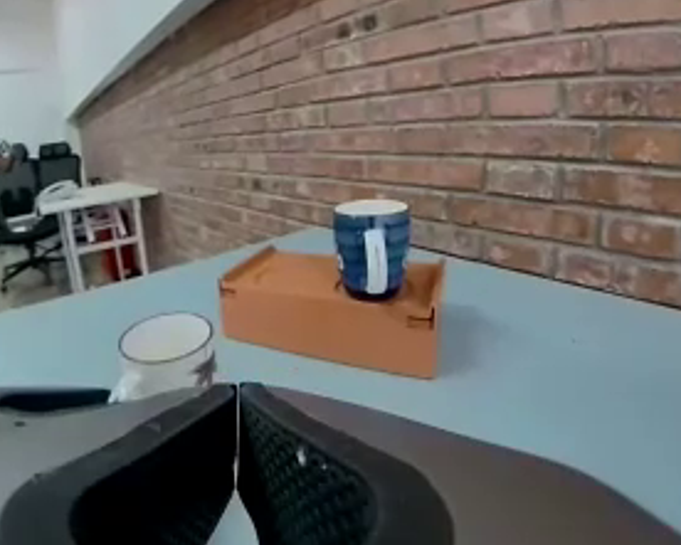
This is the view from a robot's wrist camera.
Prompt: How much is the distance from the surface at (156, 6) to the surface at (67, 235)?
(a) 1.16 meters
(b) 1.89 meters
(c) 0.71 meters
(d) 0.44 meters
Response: a

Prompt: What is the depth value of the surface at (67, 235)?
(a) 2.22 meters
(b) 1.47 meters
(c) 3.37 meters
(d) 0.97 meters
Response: b

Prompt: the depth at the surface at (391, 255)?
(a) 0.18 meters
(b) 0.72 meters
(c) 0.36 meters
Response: c

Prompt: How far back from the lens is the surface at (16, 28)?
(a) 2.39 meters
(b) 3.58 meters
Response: a

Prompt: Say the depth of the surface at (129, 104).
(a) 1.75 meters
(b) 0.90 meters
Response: a

